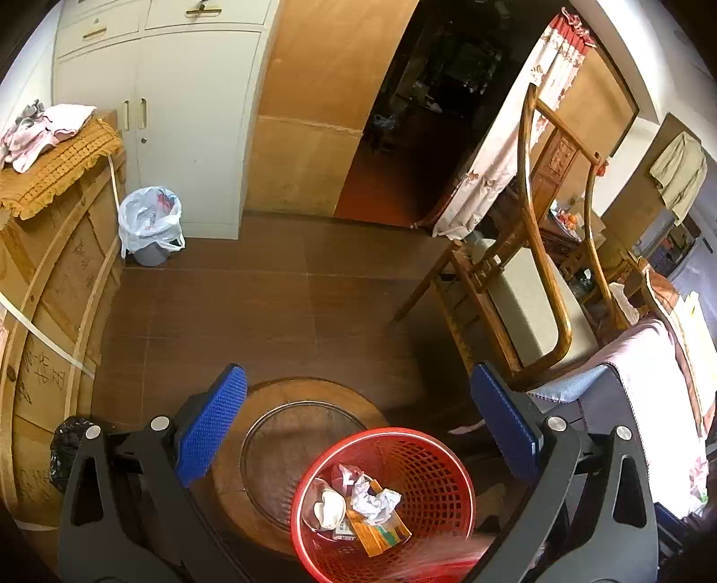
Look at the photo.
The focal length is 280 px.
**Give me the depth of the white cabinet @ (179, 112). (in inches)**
23.5 in from the camera.

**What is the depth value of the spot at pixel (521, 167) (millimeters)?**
Roughly 544 mm.

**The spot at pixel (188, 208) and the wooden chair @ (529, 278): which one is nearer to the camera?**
The wooden chair @ (529, 278), by the look of it.

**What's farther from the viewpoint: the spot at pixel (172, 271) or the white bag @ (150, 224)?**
the spot at pixel (172, 271)

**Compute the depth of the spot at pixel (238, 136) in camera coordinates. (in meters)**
Around 0.751 m.

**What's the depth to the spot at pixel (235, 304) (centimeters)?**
That's 90.1 cm.

